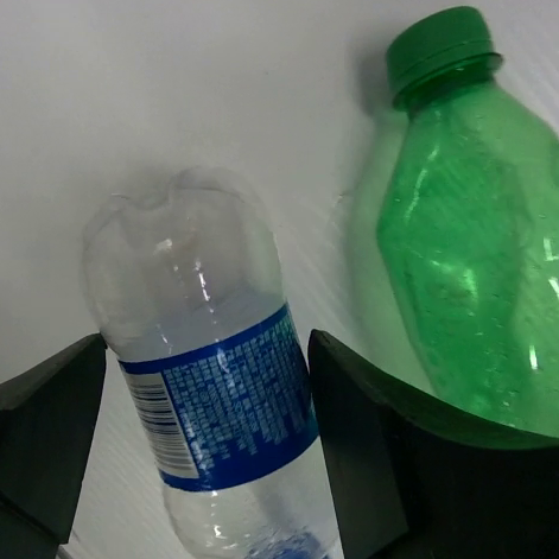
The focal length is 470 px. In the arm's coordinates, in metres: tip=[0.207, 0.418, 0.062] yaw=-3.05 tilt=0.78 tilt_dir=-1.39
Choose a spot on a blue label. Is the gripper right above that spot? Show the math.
Blue label: at (224, 408)
Where the gripper would land: (206, 342)
Error right in the image ≈ 0.008 m
Error up in the image ≈ -0.011 m
Image right, in the arm's axes = (cos(yaw), sin(yaw)) = (cos(-3.05), sin(-3.05)) = (-0.996, -0.091)
Image up, in the arm's axes = (-sin(yaw), cos(yaw)) = (0.091, -0.996)
Move = error right × image right + error up × image up = 0.008 × (-0.996, -0.091) + (-0.011) × (0.091, -0.996) = (-0.009, 0.010) m
Goal = tip + move = (0.207, 0.418) + (-0.009, 0.010) = (0.198, 0.428) m
Distance to move = √((-0.009)² + 0.010²) = 0.013 m
Lined up (within 0.02 m)? 0.013 < 0.02, so yes
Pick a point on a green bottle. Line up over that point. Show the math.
Green bottle: at (488, 234)
Where the gripper would land: (206, 342)
Error right in the image ≈ 0.079 m
Error up in the image ≈ 0.033 m
Image right, in the arm's axes = (cos(yaw), sin(yaw)) = (cos(-3.05), sin(-3.05)) = (-0.996, -0.091)
Image up, in the arm's axes = (-sin(yaw), cos(yaw)) = (0.091, -0.996)
Move = error right × image right + error up × image up = 0.079 × (-0.996, -0.091) + 0.033 × (0.091, -0.996) = (-0.076, -0.040) m
Goal = tip + move = (0.207, 0.418) + (-0.076, -0.040) = (0.131, 0.378) m
Distance to move = √((-0.076)² + (-0.040)²) = 0.086 m
Lined up before moving (within 0.02 m)? 0.086 ≥ 0.02, so no
